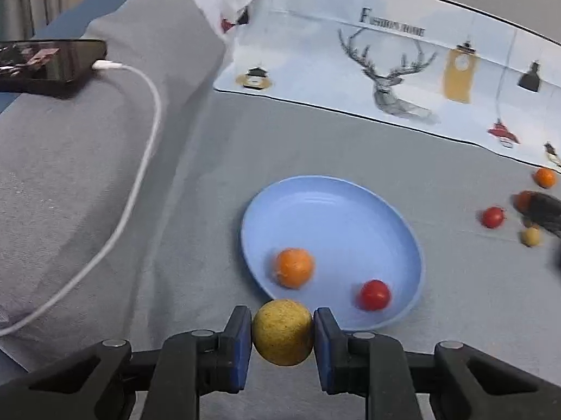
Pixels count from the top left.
The red fruit at 373,294 and the yellow round fruit at 282,332: which is further from the camera?
the red fruit
Looking at the picture, what's the actual width of the orange fruit at 294,266?
3.9 cm
Is it the phone or the orange fruit at 294,266 that's farther from the camera?
the orange fruit
How far does the blue plate lie from the point of view of this shot?
46.4 cm
Work out how far the grey cloth is from the camera's viewpoint.
48.4 cm
